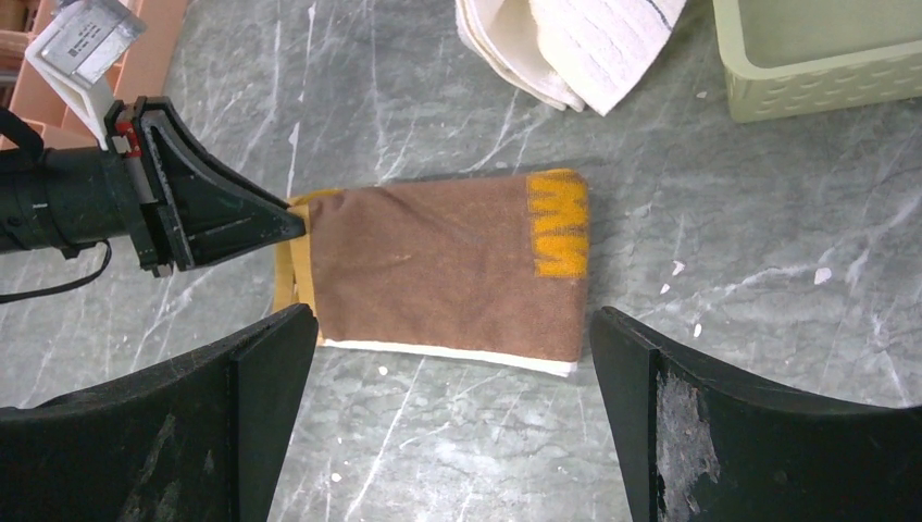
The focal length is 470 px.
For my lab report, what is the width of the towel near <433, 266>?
12.4 centimetres
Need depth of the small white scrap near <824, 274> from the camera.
27.3 centimetres
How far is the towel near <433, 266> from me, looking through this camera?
33.9 centimetres
